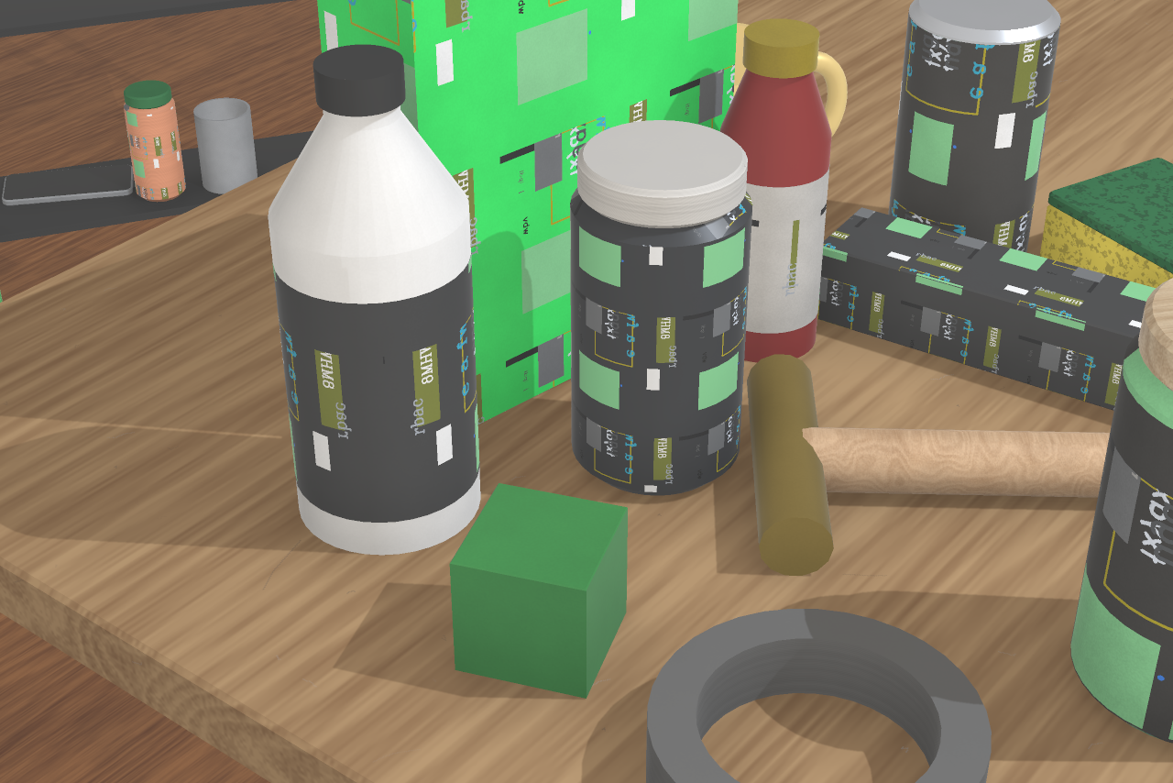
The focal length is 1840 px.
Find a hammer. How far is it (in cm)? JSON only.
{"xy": [885, 464], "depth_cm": 69.6}
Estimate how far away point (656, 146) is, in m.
0.668
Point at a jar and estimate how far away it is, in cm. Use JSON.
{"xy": [659, 304], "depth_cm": 65.9}
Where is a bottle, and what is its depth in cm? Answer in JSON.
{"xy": [783, 183], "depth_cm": 74.6}
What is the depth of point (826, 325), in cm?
81.9
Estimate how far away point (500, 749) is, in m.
0.596
